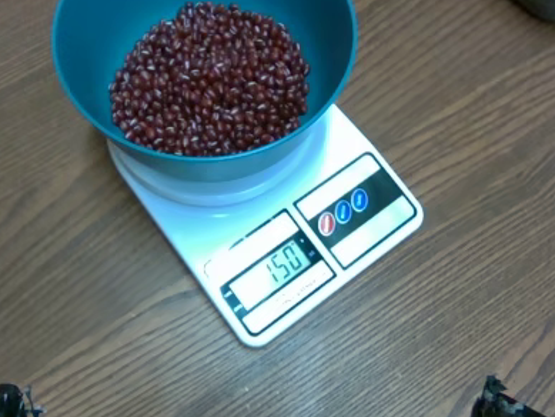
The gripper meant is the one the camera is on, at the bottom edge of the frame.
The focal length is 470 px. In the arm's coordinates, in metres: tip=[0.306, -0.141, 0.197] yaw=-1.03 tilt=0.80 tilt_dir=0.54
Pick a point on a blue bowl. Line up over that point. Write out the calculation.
Blue bowl: at (104, 19)
Where the gripper would land: (249, 414)
Error right in the picture ≈ -0.094 m
Error up in the picture ≈ 0.230 m
Picture right, in the arm's axes = (cos(yaw), sin(yaw)) = (cos(-1.03), sin(-1.03)) = (0.515, -0.857)
Picture up, in the arm's axes = (-sin(yaw), cos(yaw)) = (0.857, 0.515)
Move = error right × picture right + error up × picture up = -0.094 × (0.515, -0.857) + 0.230 × (0.857, 0.515) = (0.149, 0.199) m
New position = tip + move = (0.306, -0.141) + (0.149, 0.199) = (0.455, 0.058) m
Distance to move = √(0.149² + 0.199²) = 0.249 m
Lined up before the move (within 0.02 m)? 0.249 ≥ 0.02, so no
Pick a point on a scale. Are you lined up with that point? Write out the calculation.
Scale: at (276, 233)
Where the gripper would land: (249, 414)
Error right in the picture ≈ 0.016 m
Error up in the picture ≈ 0.112 m
Picture right, in the arm's axes = (cos(yaw), sin(yaw)) = (cos(-1.03), sin(-1.03)) = (0.515, -0.857)
Picture up, in the arm's axes = (-sin(yaw), cos(yaw)) = (0.857, 0.515)
Move = error right × picture right + error up × picture up = 0.016 × (0.515, -0.857) + 0.112 × (0.857, 0.515) = (0.104, 0.044) m
New position = tip + move = (0.306, -0.141) + (0.104, 0.044) = (0.410, -0.097) m
Distance to move = √(0.104² + 0.044²) = 0.113 m
Lined up (within 0.02 m)? 0.113 ≥ 0.02, so no
